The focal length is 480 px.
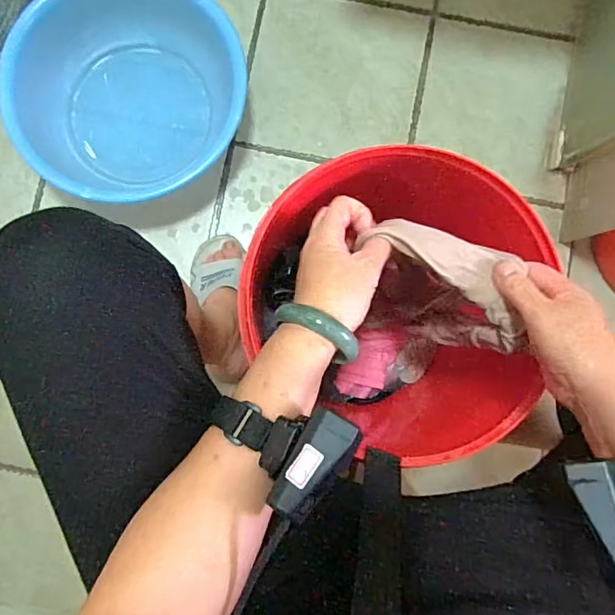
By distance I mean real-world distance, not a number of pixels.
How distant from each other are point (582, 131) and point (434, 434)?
56.2 cm

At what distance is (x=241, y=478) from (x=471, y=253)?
25.1cm

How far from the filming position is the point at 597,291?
86.5cm

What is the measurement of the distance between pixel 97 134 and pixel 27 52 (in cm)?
15.5

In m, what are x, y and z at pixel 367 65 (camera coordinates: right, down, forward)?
(0.101, -0.422, 0.832)

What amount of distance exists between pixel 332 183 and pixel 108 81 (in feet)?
1.912

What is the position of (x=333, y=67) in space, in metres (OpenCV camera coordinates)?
(0.044, -0.420, 0.829)

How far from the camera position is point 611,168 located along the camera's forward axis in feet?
2.430

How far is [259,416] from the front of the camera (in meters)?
0.321

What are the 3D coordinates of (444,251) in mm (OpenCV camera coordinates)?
(108, -46, 399)

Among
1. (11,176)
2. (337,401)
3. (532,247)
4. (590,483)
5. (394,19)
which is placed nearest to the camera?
(590,483)

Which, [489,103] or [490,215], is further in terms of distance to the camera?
[489,103]

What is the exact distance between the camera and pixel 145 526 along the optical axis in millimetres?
304

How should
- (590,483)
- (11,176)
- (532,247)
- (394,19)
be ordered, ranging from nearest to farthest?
(590,483) → (532,247) → (11,176) → (394,19)

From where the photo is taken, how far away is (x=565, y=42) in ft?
2.847

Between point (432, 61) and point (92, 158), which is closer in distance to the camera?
point (92, 158)

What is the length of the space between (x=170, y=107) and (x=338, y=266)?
60.0 cm

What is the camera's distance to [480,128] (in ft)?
2.810

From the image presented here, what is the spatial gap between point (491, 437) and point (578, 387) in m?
0.134

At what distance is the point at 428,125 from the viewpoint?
2.756ft

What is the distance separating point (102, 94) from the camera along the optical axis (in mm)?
801

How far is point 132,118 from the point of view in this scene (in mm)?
801
